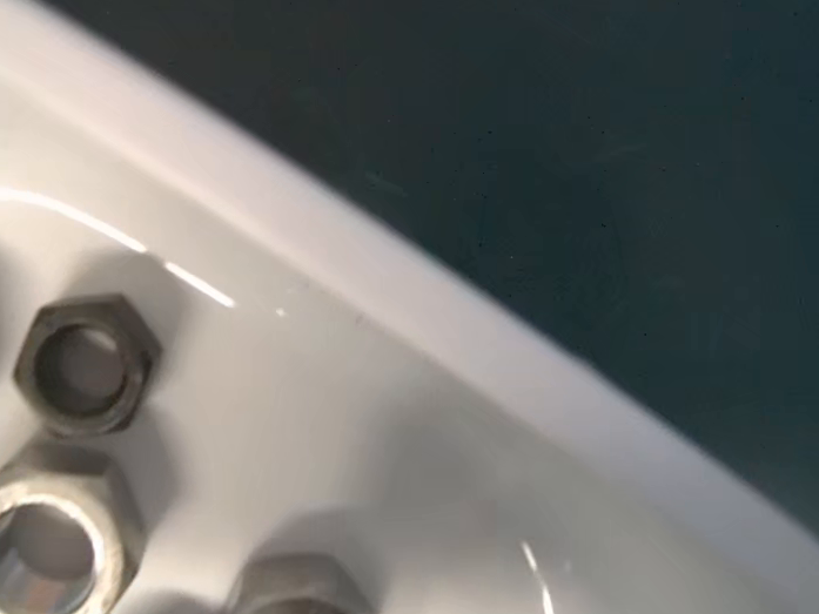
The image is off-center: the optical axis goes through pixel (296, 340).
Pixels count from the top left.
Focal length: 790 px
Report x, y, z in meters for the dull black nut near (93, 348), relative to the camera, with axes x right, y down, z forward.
(-0.031, 0.003, 0.116)
